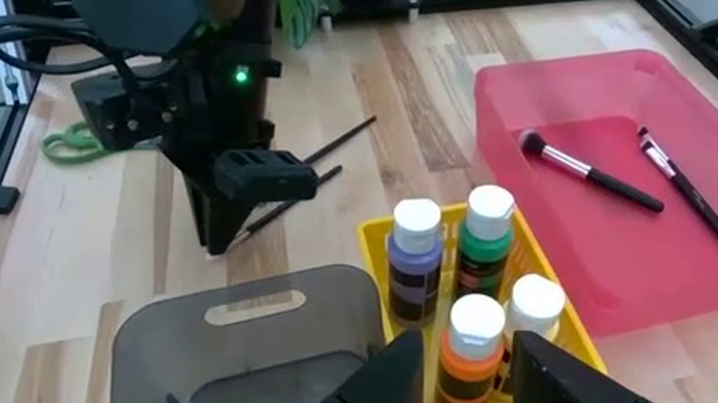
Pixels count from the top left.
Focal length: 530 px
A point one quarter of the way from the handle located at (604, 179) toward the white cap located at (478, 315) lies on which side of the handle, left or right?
Left.
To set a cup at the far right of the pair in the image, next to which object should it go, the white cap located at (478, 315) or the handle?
The handle.
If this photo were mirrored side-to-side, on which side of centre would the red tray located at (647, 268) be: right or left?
Left.
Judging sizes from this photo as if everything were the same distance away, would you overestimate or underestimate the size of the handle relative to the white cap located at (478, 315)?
Underestimate.
